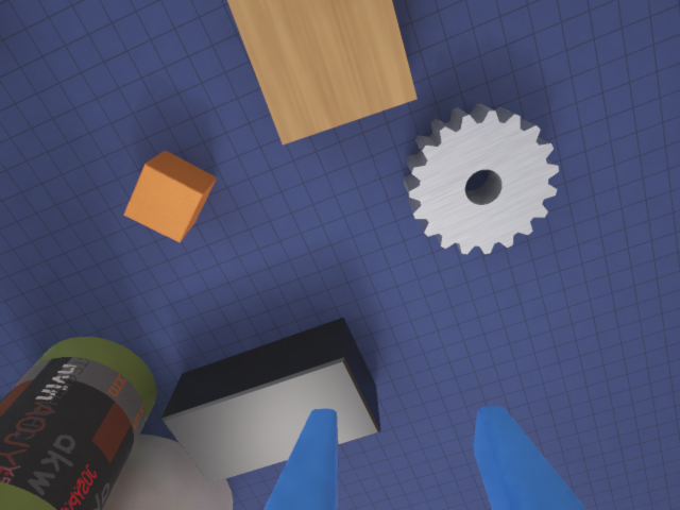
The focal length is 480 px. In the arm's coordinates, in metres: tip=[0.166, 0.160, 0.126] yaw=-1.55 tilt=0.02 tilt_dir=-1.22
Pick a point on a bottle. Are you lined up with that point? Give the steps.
Bottle: at (72, 425)
Spot straight below the gripper: (372, 230)
Error right in the picture ≈ -0.111 m
Error up in the picture ≈ -0.054 m
Picture right, in the arm's axes = (cos(yaw), sin(yaw)) = (cos(-1.55), sin(-1.55)) = (0.021, -1.000)
Picture up, in the arm's axes = (-sin(yaw), cos(yaw)) = (1.000, 0.021)
Move = error right * picture right + error up * picture up = -0.111 * (0.021, -1.000) + (-0.054) * (1.000, 0.021) = (-0.056, 0.110) m
Goal = tip + move = (0.166, 0.160) + (-0.056, 0.110) = (0.110, 0.270) m
Length of the move = sqrt((-0.056)^2 + 0.110^2) = 0.123 m
Lined up (within 0.02 m)? 0.123 >= 0.02, so no
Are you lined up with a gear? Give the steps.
Gear: at (499, 191)
Spot straight below the gripper: (372, 230)
Error right in the picture ≈ 0.043 m
Error up in the picture ≈ 0.019 m
Picture right, in the arm's axes = (cos(yaw), sin(yaw)) = (cos(-1.55), sin(-1.55)) = (0.021, -1.000)
Picture up, in the arm's axes = (-sin(yaw), cos(yaw)) = (1.000, 0.021)
Move = error right * picture right + error up * picture up = 0.043 * (0.021, -1.000) + 0.019 * (1.000, 0.021) = (0.020, -0.043) m
Goal = tip + move = (0.166, 0.160) + (0.020, -0.043) = (0.186, 0.117) m
Length of the move = sqrt(0.020^2 + (-0.043)^2) = 0.047 m
Lined up (within 0.02 m)? 0.047 >= 0.02, so no
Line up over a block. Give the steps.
Block: at (324, 61)
Spot straight below the gripper: (372, 230)
Error right in the picture ≈ -0.016 m
Error up in the picture ≈ 0.064 m
Picture right, in the arm's axes = (cos(yaw), sin(yaw)) = (cos(-1.55), sin(-1.55)) = (0.021, -1.000)
Picture up, in the arm's axes = (-sin(yaw), cos(yaw)) = (1.000, 0.021)
Move = error right * picture right + error up * picture up = -0.016 * (0.021, -1.000) + 0.064 * (1.000, 0.021) = (0.064, 0.017) m
Goal = tip + move = (0.166, 0.160) + (0.064, 0.017) = (0.230, 0.177) m
Length of the move = sqrt(0.064^2 + 0.017^2) = 0.066 m
Lined up before moving (within 0.02 m)? 0.066 >= 0.02, so no
